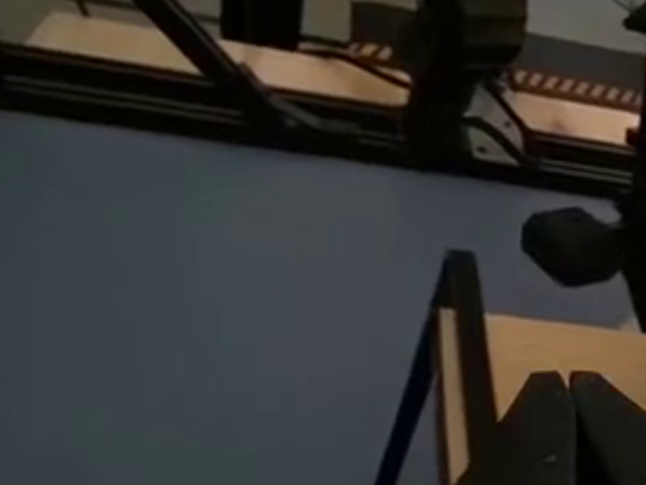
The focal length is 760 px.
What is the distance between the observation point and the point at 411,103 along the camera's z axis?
641 millimetres

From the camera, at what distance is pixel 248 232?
1.848 ft

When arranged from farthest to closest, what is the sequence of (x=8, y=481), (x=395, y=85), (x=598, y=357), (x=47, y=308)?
(x=395, y=85) > (x=47, y=308) > (x=8, y=481) > (x=598, y=357)

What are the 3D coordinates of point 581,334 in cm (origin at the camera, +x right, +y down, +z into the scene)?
(10.9, 3.9, 30.5)

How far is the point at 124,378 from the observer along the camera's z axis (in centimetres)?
45.1

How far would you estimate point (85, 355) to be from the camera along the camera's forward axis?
1.515ft

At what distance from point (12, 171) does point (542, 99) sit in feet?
1.626

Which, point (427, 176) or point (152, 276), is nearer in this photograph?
point (152, 276)

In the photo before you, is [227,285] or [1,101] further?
[1,101]

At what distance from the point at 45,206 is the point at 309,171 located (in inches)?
7.47

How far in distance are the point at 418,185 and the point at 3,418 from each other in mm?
349

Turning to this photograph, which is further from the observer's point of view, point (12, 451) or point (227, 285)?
point (227, 285)

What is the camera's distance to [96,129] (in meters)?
0.638

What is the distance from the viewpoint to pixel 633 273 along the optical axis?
17.07 inches

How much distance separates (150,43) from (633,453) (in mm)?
728

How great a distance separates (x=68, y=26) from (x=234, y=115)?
206 millimetres

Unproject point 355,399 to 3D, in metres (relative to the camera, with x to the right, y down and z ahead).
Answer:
(0.021, 0.094, 0.454)

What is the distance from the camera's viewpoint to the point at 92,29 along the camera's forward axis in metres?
0.759

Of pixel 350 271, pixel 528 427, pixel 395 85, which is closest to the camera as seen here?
pixel 528 427

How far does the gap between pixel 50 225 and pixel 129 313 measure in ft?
0.322

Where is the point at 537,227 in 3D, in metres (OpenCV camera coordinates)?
(0.124, -0.009, 0.427)

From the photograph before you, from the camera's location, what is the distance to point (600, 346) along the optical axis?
0.301 meters

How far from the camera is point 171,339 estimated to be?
477 mm
